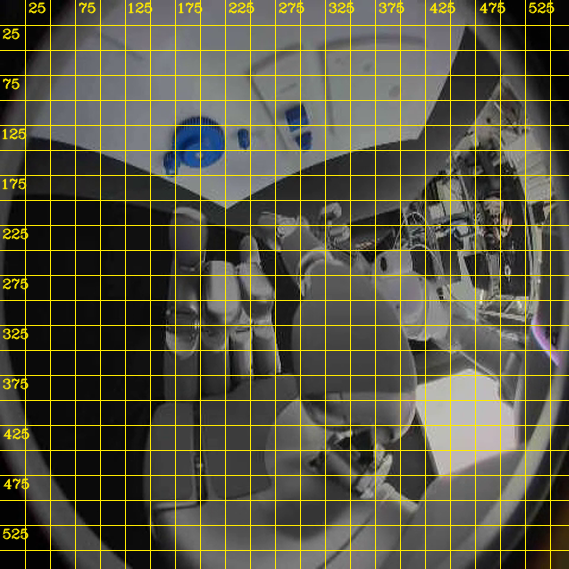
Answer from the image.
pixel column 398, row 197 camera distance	416 mm
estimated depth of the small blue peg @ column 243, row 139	154 mm
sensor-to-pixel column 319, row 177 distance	293 mm
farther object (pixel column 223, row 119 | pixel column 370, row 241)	pixel column 370, row 241
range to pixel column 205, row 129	124 mm
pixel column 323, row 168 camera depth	266 mm
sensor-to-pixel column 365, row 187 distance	351 mm
